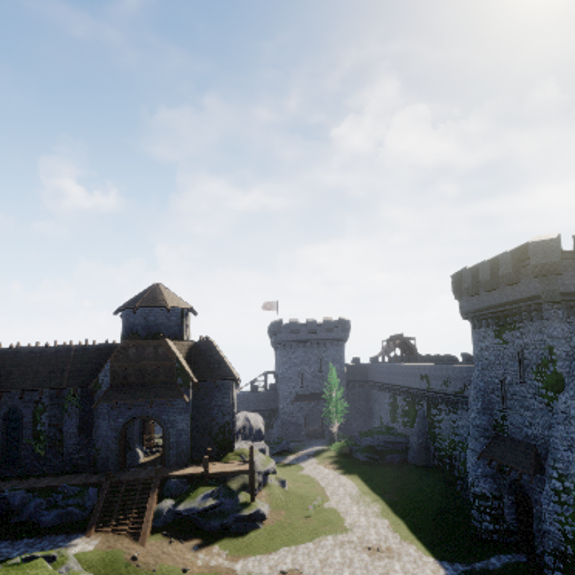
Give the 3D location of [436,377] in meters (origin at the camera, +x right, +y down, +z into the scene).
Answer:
(14.64, 8.88, 46.50)

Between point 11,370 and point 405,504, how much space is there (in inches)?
1230

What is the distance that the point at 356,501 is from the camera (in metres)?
38.5

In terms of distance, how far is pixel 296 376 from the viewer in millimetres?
72703

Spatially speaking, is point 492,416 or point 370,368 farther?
point 370,368

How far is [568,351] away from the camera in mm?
23333

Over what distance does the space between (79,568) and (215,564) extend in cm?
687

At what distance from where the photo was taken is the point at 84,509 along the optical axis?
31.3 m

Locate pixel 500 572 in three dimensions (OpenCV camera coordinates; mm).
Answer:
(11242, 15050, 24809)

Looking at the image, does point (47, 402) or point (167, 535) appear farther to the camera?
point (47, 402)

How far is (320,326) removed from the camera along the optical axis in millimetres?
73391

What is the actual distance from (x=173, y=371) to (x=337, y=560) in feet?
56.7

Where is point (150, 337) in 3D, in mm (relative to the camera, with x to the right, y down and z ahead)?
(-10452, 4042, 40723)

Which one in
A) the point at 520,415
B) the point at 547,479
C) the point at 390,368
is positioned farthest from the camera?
the point at 390,368

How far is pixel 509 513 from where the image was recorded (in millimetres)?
28226

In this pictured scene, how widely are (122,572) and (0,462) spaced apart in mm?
17306

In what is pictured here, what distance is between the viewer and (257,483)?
122ft

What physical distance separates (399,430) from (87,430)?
36.7 m

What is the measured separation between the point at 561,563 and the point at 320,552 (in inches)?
517

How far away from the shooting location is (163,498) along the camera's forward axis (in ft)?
108

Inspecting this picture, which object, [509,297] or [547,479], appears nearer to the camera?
[547,479]

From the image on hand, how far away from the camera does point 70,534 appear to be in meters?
29.9

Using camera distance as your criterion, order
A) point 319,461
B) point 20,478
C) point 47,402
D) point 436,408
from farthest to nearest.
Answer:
1. point 319,461
2. point 436,408
3. point 47,402
4. point 20,478
